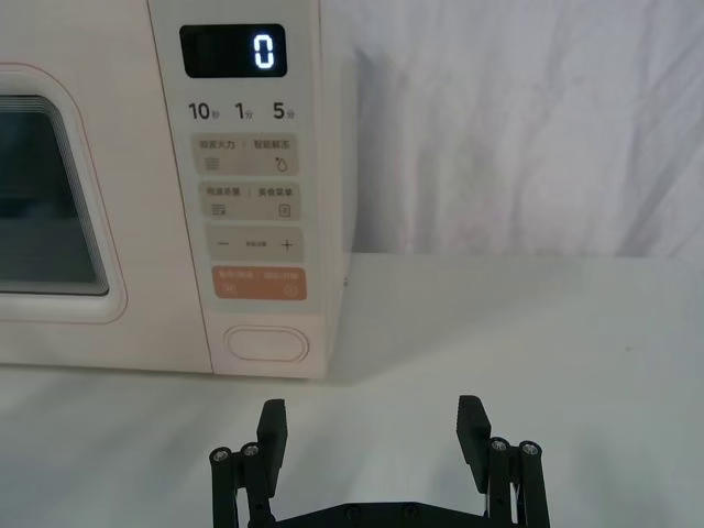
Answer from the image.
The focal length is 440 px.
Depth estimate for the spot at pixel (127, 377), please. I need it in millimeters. 322 mm
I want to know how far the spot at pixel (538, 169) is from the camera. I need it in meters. 0.552 m
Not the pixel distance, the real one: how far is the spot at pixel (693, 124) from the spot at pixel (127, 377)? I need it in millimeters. 652 mm
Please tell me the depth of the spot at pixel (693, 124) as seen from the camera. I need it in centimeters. 50.8 cm
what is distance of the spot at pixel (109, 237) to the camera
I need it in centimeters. 26.7 cm
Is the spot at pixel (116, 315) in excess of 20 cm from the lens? yes
